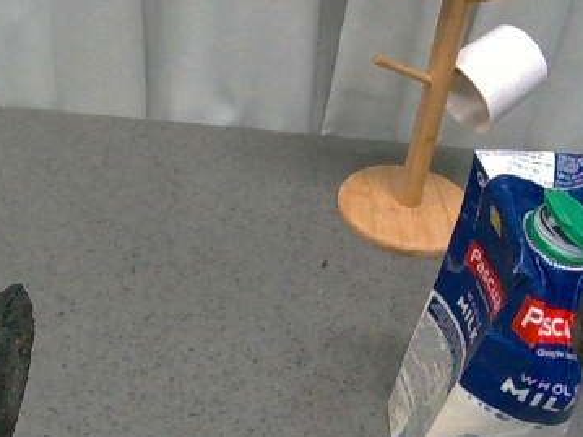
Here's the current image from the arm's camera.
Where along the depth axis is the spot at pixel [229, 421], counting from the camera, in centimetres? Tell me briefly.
The spot at pixel [229, 421] appears at a camera distance of 41.3 cm.

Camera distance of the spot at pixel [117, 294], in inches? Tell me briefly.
The spot at pixel [117, 294] has a depth from the camera of 19.3 in.

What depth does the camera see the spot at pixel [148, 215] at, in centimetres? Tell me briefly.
The spot at pixel [148, 215] has a depth from the camera of 57.6 cm.

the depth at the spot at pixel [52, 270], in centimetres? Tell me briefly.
The depth of the spot at pixel [52, 270] is 50.3 cm.

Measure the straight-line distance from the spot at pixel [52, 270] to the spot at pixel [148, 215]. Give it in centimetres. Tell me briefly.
The spot at pixel [52, 270] and the spot at pixel [148, 215] are 10.5 cm apart.

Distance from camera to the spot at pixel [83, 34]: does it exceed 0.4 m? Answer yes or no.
Yes

